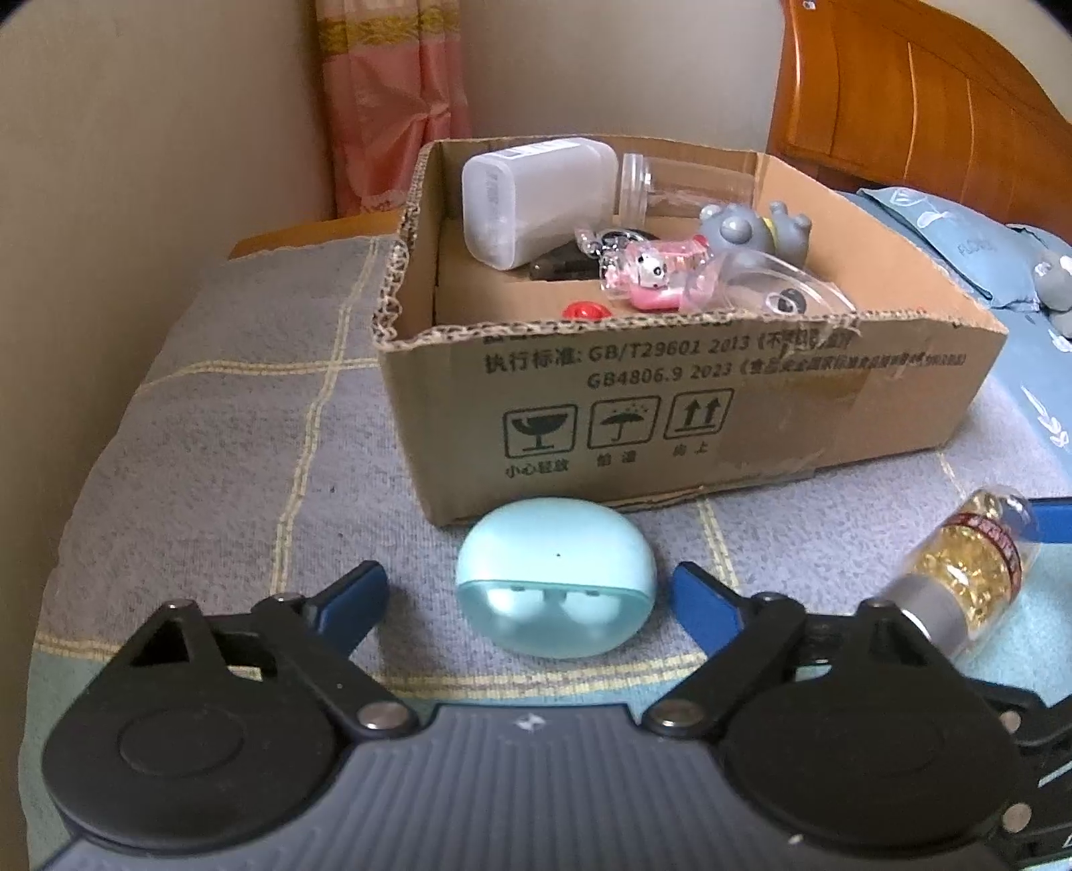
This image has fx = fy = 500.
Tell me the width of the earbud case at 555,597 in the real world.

5.8 cm

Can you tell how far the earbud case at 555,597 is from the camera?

13.2 cm

